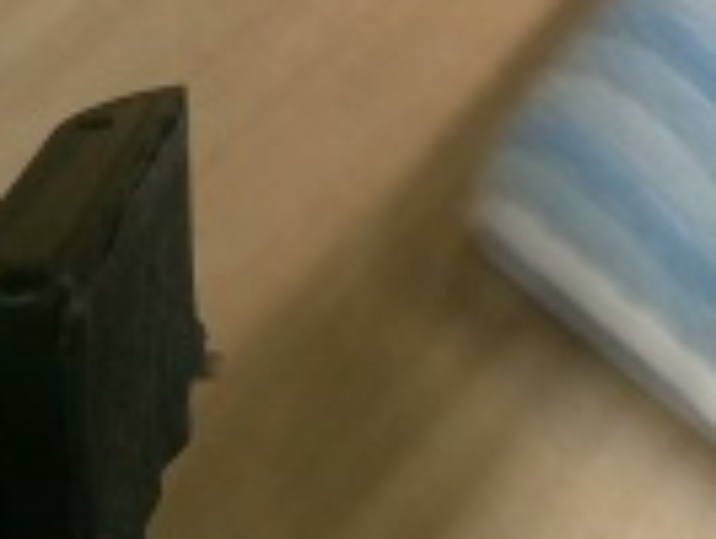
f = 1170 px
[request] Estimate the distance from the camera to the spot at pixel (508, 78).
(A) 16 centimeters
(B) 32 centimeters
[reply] (A)
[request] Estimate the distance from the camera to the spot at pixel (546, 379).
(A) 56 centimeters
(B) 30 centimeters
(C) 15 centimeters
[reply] (C)
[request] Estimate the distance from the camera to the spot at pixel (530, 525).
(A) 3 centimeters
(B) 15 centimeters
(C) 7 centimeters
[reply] (B)
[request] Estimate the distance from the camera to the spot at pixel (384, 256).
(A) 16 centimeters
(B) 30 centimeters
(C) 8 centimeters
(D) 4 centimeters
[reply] (A)
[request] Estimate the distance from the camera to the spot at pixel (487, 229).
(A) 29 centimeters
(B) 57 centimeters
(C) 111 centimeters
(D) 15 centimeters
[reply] (D)
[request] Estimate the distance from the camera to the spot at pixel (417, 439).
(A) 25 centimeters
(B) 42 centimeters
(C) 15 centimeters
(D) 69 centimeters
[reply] (C)
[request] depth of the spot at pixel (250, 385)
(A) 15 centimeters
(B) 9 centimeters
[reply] (A)
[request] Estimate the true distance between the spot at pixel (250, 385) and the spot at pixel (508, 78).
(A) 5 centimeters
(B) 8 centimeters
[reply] (A)
